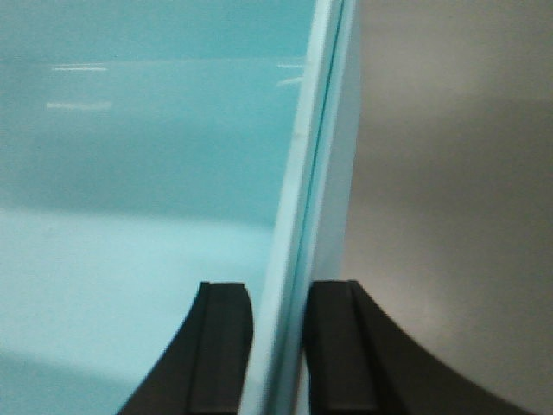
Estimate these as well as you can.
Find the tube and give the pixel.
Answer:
Not in this picture.
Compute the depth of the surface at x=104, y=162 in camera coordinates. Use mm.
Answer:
About 229 millimeters.
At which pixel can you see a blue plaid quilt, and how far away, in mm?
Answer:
No blue plaid quilt in view.
